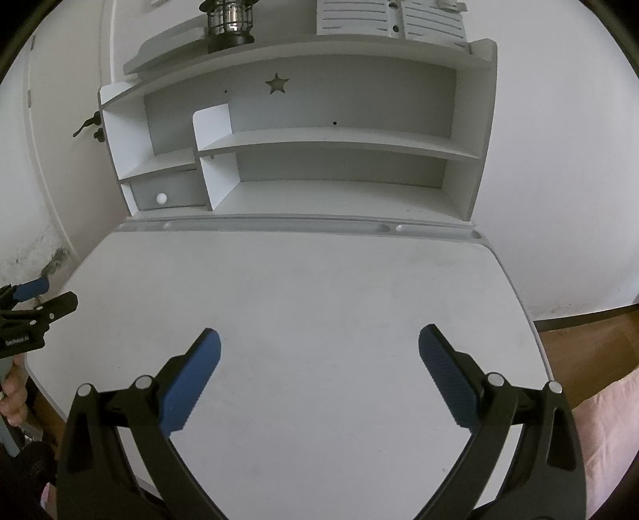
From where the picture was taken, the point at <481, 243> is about 0.336 metres away.
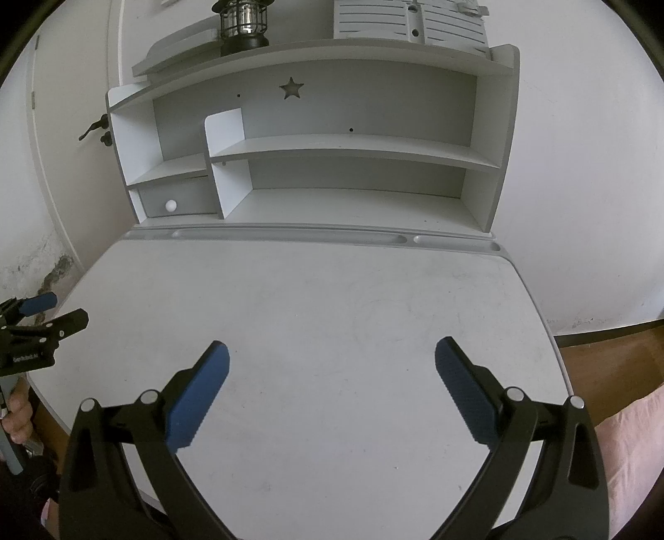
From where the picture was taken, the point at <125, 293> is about 0.291 metres away.
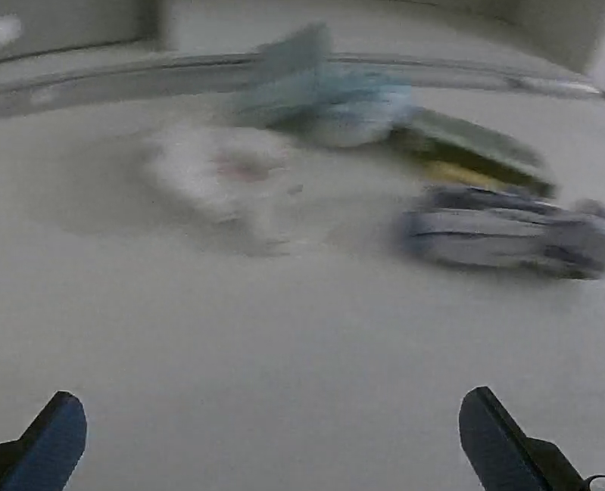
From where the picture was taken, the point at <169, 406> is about 0.158 metres away.
